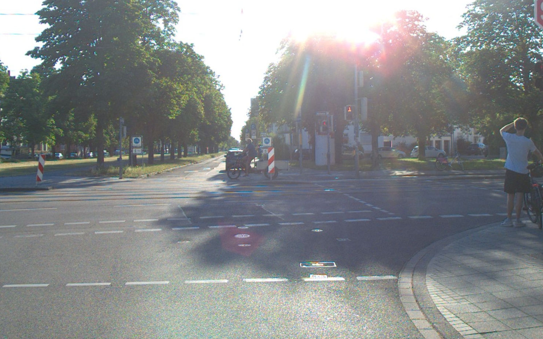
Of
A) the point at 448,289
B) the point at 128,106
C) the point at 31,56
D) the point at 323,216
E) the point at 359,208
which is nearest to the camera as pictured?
the point at 448,289

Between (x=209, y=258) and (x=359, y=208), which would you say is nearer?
(x=209, y=258)

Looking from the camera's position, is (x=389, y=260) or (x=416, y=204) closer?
(x=389, y=260)

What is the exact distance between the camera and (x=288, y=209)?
46.5 ft

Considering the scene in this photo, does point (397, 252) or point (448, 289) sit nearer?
point (448, 289)

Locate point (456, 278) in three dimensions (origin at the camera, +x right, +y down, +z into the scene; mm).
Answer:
(2164, 1219, 6992)

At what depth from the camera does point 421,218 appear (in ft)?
40.7

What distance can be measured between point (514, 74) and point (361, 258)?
32833 millimetres

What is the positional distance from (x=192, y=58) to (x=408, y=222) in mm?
40086

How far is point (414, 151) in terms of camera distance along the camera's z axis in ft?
216

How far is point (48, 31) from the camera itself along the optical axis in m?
36.7

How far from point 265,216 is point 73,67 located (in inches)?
1102

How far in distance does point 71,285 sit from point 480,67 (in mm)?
31173

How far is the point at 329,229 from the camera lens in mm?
11019

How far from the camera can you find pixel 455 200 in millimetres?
15444

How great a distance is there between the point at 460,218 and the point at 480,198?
159 inches

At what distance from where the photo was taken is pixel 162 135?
70079 millimetres

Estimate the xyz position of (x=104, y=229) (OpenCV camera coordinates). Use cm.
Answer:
(-320, 109, 1144)

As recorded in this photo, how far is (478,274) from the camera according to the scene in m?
7.10

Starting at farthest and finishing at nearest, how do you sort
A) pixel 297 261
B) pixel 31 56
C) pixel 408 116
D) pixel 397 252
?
pixel 408 116
pixel 31 56
pixel 397 252
pixel 297 261

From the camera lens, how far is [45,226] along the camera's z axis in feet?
39.9

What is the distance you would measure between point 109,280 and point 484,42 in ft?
115

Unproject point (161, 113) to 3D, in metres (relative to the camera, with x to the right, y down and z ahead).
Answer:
(-11.02, -5.41, 59.61)
